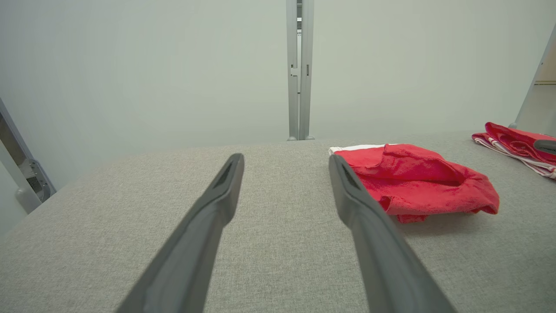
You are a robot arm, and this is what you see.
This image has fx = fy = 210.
If I'm looking through this camera, how far away is point (203, 91)?
A. 158 cm
B. 73 cm
Answer:
B
In this picture, how far from the camera is point (405, 111)?
A. 23 cm
B. 43 cm
C. 12 cm
D. 82 cm
Answer:
D
If I'm looking through this camera, how far away is point (206, 211)?
A. 20 cm
B. 12 cm
C. 8 cm
Answer:
C
What's the camera's distance to point (239, 139)?
A. 82 cm
B. 157 cm
C. 301 cm
Answer:
A
which of point (169, 84) and point (445, 114) does the camera see from farther away
A. point (169, 84)
B. point (445, 114)
Answer:
B
Give the depth of point (67, 15) relative to the camera.
A. 37 cm
B. 58 cm
C. 91 cm
Answer:
B
